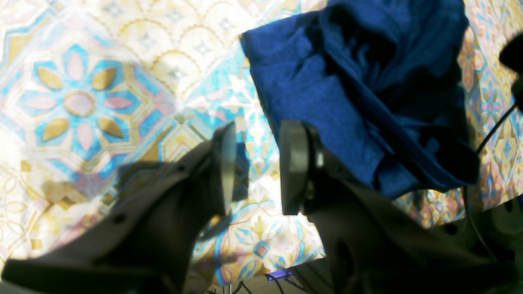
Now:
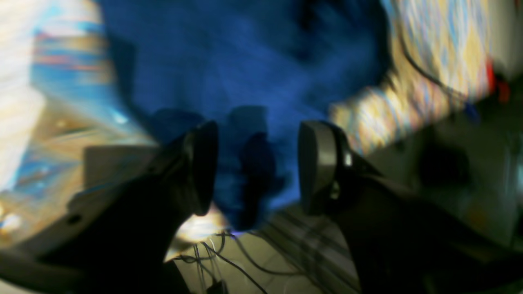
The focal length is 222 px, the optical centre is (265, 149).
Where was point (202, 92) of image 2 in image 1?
hidden
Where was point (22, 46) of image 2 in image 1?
[217, 102]
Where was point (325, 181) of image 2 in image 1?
on the gripper
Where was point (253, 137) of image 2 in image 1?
hidden
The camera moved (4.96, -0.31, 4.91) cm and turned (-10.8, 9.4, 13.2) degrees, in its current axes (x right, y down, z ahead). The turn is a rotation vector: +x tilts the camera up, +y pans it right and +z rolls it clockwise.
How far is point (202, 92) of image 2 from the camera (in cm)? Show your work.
Match in image 1: hidden, so can't triangulate
Depth by eye ≈ 14.9 cm
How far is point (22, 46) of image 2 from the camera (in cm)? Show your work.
Match in image 1: (217, 102)
Lens distortion: too large to triangulate
Depth by eye ≈ 11.4 cm
